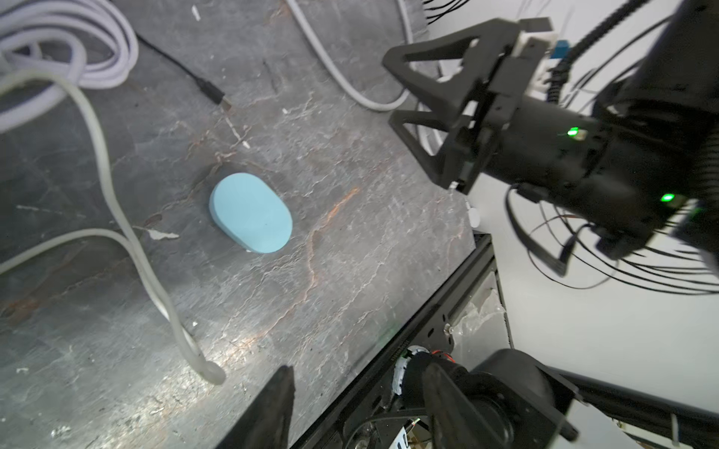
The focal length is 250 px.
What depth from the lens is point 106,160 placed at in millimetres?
146

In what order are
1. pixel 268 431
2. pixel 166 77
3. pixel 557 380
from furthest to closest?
pixel 557 380 → pixel 166 77 → pixel 268 431

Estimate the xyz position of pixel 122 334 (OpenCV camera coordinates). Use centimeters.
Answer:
(-13.8, 5.9, 14.7)

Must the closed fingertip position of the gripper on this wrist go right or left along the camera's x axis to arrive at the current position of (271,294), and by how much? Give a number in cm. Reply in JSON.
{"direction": "left", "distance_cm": 7.0}

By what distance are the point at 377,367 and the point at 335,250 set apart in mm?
132

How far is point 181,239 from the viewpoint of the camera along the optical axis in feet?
0.55

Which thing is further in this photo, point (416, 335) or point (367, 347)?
point (416, 335)

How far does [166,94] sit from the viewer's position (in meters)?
0.17

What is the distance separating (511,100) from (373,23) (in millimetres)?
230

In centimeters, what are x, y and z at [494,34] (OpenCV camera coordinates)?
(9.1, -12.0, 16.7)

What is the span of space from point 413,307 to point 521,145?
0.22 m

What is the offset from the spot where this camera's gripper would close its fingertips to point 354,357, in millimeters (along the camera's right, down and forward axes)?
(-4, 74, 162)

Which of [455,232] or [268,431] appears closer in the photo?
[268,431]

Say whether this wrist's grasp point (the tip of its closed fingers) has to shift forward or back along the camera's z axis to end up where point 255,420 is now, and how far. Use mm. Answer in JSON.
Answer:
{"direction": "back", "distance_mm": 30}

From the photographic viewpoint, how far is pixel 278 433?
0.08 meters

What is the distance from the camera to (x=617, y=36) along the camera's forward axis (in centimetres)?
29.8

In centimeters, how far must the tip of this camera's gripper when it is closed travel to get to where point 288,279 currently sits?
13.5

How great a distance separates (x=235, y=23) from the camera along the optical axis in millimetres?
197

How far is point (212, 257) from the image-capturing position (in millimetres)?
179

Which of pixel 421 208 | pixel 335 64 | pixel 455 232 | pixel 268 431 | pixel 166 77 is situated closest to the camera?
pixel 268 431

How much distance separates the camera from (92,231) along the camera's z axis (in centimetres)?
14.0

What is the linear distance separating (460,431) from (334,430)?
223mm

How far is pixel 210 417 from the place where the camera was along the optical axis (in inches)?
6.82

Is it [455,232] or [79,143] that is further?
[455,232]

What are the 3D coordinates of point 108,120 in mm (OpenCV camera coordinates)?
(-146, -59, 147)

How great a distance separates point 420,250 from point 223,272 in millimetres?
240

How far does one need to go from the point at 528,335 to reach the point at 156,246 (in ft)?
2.05
